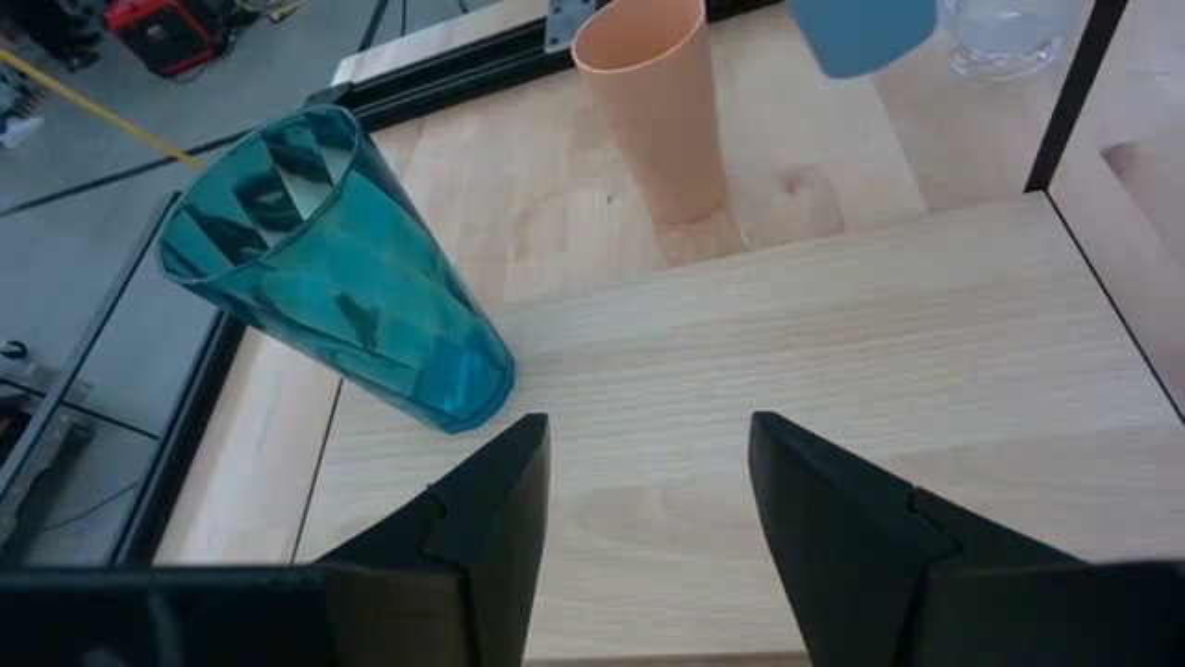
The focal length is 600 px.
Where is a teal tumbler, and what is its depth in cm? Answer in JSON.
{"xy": [299, 243], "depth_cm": 19.9}
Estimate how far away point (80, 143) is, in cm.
340.9
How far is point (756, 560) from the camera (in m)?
0.241
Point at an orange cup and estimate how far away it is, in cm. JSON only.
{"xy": [669, 84], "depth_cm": 32.1}
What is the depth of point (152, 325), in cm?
213.9
